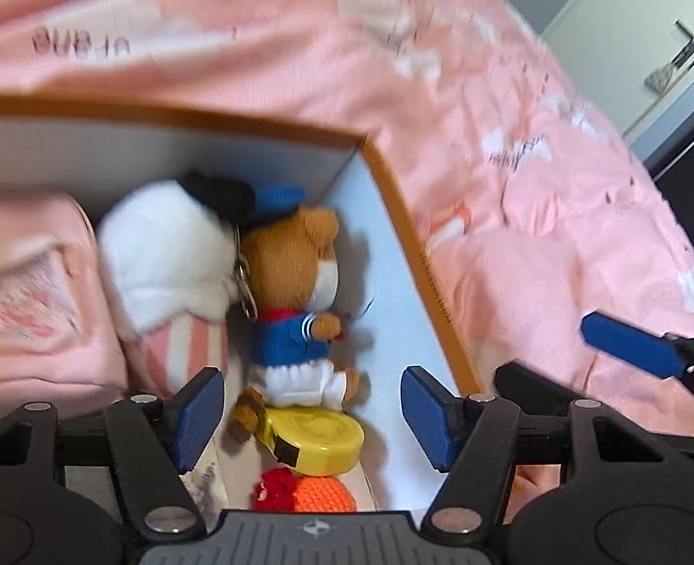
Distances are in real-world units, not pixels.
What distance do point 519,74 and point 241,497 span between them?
930 mm

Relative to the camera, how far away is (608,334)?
0.702ft

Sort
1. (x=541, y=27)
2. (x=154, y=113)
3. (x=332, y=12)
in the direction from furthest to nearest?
1. (x=541, y=27)
2. (x=332, y=12)
3. (x=154, y=113)

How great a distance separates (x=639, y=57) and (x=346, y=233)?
89.01 inches

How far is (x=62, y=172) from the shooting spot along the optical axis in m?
0.22

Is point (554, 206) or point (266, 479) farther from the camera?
point (554, 206)

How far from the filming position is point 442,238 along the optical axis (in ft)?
1.49

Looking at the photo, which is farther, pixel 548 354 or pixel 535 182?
pixel 535 182

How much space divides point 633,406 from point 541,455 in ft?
0.98

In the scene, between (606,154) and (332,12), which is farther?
(606,154)

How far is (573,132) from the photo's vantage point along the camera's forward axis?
0.75 m

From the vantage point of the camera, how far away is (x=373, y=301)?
0.934 feet

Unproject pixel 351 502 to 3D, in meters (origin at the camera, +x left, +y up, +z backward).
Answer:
(-0.004, -0.115, -0.238)

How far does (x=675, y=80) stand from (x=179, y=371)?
230.7 centimetres

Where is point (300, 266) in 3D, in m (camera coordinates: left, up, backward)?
(0.025, 0.008, -0.258)

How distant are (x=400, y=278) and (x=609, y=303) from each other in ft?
0.86

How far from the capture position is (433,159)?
493 mm

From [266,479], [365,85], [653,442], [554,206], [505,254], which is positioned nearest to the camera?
[653,442]

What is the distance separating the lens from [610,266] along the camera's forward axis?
451 mm

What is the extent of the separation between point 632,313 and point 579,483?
413 millimetres

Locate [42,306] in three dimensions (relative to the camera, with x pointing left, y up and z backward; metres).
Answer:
(0.133, -0.012, -0.184)

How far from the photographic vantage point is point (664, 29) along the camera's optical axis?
5.439 ft

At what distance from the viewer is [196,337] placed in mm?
220
